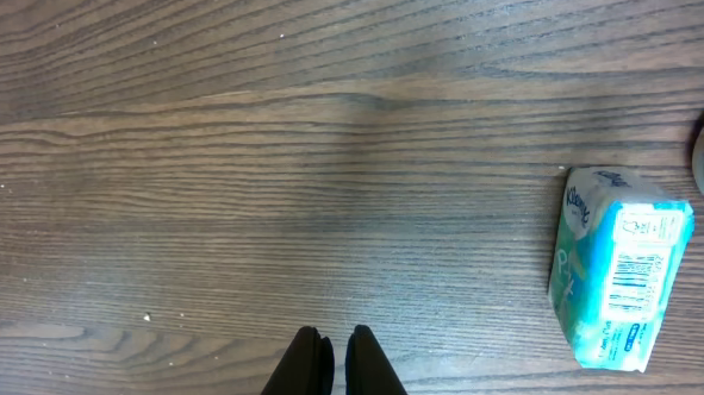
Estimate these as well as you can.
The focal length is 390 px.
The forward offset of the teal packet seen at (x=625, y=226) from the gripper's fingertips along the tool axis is 5.0 centimetres.
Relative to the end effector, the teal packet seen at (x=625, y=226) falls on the right.
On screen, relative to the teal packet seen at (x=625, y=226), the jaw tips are lower.
